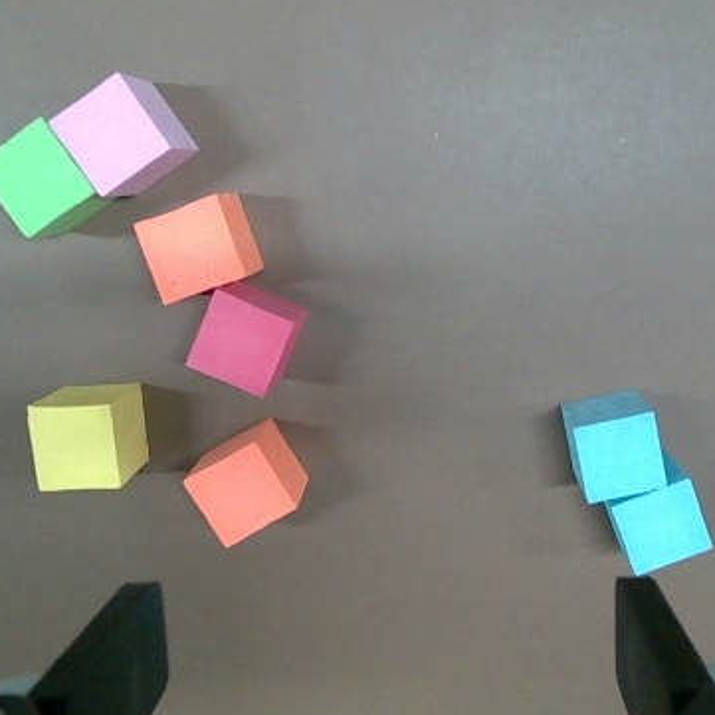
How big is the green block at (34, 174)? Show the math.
Real size ~ 7.1 cm
Opposite edges: (8, 140), (74, 227)
Size in the image = sqrt((74 - 8)**2 + (227 - 140)**2) = 109 px
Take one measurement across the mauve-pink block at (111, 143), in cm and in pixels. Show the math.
Real size ~ 7.3 cm
Opposite edges: (80, 165), (168, 104)
Size in the image = sqrt((168 - 80)**2 + (165 - 104)**2) = 107 px
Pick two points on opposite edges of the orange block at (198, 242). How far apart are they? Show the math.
Real size ~ 5.8 cm
Opposite edges: (185, 206), (214, 288)
Size in the image = sqrt((214 - 185)**2 + (288 - 206)**2) = 87 px
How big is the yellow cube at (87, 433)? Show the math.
Real size ~ 7.4 cm
Opposite edges: (85, 387), (91, 488)
Size in the image = sqrt((91 - 85)**2 + (488 - 387)**2) = 101 px
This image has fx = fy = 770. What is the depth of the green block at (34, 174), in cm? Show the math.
Depth = focal length * real size / size in the image = 770 * 7.1 / 109 = 50.2 cm
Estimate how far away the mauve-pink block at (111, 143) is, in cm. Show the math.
Depth = focal length * real size / size in the image = 770 * 7.3 / 107 = 52.5 cm
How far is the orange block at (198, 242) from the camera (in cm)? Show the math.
Depth = focal length * real size / size in the image = 770 * 5.8 / 87 = 51.3 cm
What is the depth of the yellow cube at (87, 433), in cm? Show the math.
Depth = focal length * real size / size in the image = 770 * 7.4 / 101 = 56.4 cm
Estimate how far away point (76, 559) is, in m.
0.618
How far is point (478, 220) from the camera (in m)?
0.575
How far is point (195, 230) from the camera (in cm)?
51.7
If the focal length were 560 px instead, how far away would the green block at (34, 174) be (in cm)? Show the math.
Depth = focal length * real size / size in the image = 560 * 7.1 / 109 = 36.5 cm
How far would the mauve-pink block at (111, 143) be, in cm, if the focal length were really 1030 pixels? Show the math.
Depth = focal length * real size / size in the image = 1030 * 7.3 / 107 = 70.3 cm
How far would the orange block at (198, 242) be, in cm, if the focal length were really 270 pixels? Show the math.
Depth = focal length * real size / size in the image = 270 * 5.8 / 87 = 18.0 cm
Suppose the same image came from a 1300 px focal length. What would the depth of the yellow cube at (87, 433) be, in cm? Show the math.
Depth = focal length * real size / size in the image = 1300 * 7.4 / 101 = 95.2 cm
